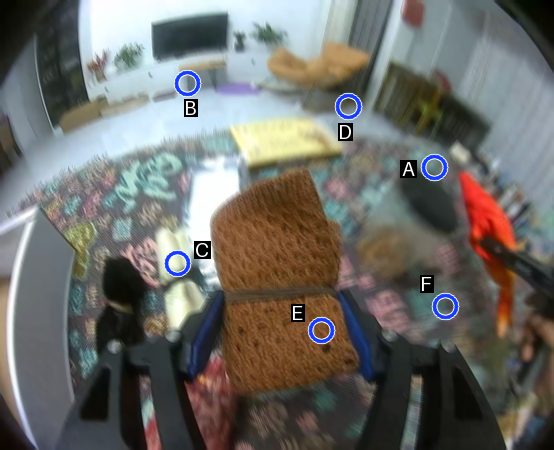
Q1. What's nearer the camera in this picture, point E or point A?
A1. Out of point E and point A, closest to the camera is point E.

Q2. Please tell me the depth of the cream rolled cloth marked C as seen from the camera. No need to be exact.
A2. The estimated depth of the cream rolled cloth marked C from the camera is 153mm.

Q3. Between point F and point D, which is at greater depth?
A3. Between point F and point D, the greater distance from the camera belongs to point D.

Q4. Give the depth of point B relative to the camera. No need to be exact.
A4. Measured from the camera, point B is 1758mm away.

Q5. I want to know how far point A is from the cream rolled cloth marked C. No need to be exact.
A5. In the real scene, point A and the cream rolled cloth marked C are separated by 614mm, point to point.

